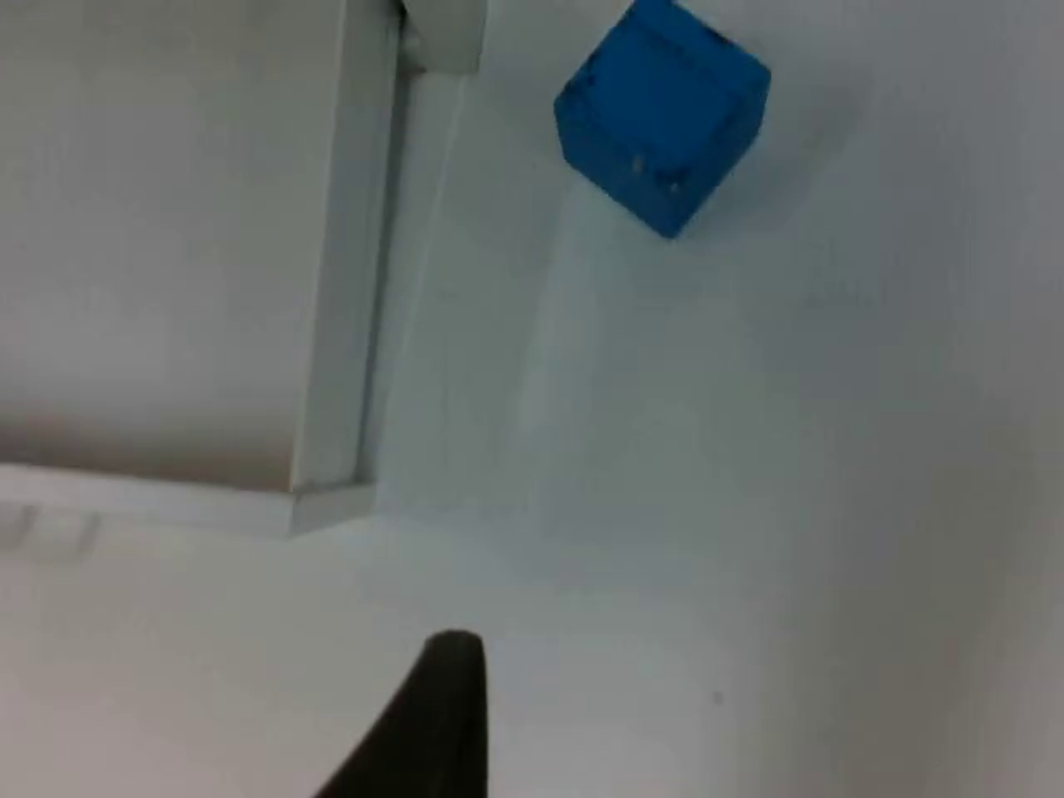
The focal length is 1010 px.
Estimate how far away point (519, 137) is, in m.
0.365
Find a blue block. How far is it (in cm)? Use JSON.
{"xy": [660, 115], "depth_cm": 30.7}
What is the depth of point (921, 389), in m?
0.334
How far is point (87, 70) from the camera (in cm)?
39.0
